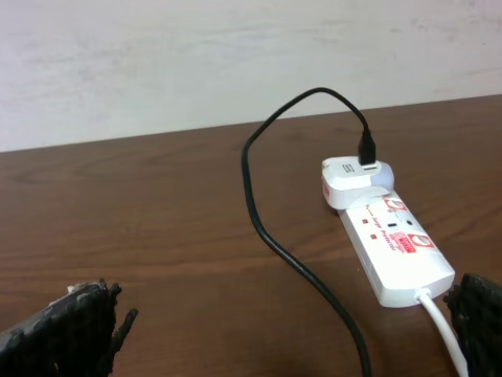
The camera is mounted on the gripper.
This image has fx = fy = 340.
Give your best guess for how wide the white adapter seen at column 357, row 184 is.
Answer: 69 mm
